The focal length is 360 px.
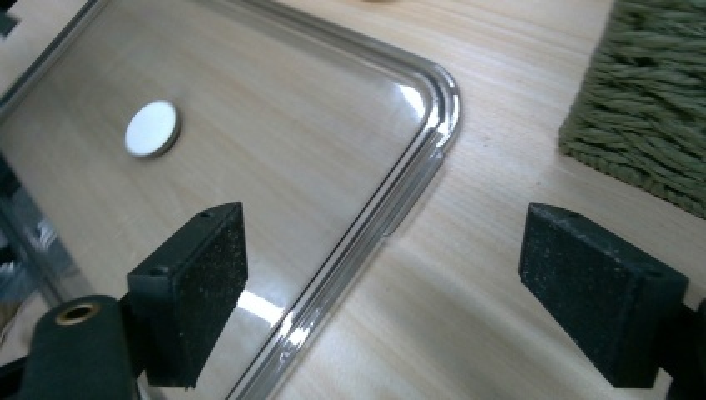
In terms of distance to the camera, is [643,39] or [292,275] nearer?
[643,39]

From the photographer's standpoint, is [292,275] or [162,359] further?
[292,275]

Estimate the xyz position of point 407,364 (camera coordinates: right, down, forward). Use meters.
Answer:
(0.020, 0.060, 0.131)

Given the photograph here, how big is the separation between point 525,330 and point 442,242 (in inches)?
1.63

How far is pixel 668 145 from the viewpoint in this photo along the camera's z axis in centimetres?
10.1

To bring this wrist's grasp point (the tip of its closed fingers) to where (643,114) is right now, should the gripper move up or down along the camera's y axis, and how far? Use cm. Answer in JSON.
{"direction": "up", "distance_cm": 3.2}

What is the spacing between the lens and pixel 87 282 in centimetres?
18.9

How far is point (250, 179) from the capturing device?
0.180 metres

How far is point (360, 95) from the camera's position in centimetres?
17.6

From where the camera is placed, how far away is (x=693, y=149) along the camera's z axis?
9.7 cm

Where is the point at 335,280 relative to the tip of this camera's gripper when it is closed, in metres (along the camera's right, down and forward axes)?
(-0.016, 0.025, 0.037)

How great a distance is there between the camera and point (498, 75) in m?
0.158

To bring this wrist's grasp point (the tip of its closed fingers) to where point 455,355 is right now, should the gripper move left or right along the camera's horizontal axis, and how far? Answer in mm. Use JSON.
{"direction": "right", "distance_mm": 28}

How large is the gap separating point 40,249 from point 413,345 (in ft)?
0.718

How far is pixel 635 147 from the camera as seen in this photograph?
11.1 centimetres

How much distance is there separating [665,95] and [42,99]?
0.353 m

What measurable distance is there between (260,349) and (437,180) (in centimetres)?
10.1

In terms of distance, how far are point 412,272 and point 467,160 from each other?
51 mm

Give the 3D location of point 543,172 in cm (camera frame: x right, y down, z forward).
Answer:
(7.4, -1.1, 13.9)

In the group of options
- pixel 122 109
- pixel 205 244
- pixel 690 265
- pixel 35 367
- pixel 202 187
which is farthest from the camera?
pixel 122 109

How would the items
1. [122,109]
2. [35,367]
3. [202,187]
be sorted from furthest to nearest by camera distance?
[122,109] → [202,187] → [35,367]

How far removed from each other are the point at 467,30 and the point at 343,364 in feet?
0.517

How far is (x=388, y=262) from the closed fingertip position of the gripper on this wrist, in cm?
3.7

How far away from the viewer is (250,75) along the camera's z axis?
0.671 feet

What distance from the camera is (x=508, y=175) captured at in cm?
14.2

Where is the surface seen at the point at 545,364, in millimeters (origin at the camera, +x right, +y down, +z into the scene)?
(64, 54, 119)

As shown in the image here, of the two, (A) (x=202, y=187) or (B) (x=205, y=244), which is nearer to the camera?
(B) (x=205, y=244)
